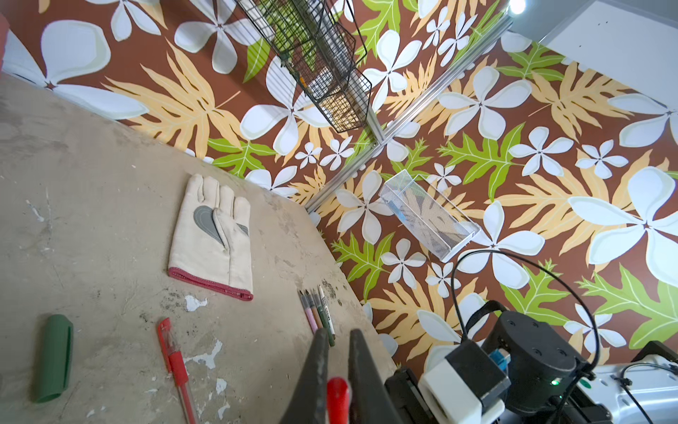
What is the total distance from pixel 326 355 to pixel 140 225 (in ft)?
1.132

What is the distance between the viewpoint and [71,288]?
217 millimetres

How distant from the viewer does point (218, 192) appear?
1.578 feet

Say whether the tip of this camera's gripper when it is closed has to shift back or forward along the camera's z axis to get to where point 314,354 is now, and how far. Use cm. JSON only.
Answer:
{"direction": "back", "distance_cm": 1.7}

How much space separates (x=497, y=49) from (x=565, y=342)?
92.6 centimetres

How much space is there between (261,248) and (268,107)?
1.042 ft

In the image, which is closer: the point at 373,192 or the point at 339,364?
the point at 339,364

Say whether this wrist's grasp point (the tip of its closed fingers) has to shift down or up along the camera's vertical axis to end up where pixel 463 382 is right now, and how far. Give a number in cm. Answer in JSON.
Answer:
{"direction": "down", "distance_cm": 4.9}

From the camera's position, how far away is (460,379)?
14.8cm

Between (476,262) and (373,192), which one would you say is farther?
(373,192)

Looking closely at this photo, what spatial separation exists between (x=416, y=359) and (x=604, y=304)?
1.547ft

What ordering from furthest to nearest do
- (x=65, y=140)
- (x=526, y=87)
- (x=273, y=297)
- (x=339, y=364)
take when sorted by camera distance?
(x=526, y=87) → (x=339, y=364) → (x=273, y=297) → (x=65, y=140)

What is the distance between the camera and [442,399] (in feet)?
0.469

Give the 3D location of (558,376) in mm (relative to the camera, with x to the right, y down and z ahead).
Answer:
(173, 122, 186)

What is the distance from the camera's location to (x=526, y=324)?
224 mm

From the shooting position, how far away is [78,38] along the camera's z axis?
33.8 centimetres

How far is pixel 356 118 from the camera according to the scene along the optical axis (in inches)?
30.23

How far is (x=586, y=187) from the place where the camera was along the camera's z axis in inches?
24.47

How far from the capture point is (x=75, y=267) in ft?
0.751

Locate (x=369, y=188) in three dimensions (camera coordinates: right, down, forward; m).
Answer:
(0.121, -0.076, 0.904)

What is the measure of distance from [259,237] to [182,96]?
0.979 feet

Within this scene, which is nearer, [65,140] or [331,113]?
[65,140]

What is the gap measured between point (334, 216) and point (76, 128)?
72.1cm

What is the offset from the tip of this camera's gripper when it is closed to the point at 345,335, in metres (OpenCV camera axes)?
(0.020, 0.224, 0.460)

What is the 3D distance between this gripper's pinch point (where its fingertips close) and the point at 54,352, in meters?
0.233

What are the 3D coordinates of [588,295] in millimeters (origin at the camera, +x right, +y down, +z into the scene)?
(611, 195, 577)

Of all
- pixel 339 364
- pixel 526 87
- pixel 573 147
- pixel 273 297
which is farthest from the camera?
pixel 526 87
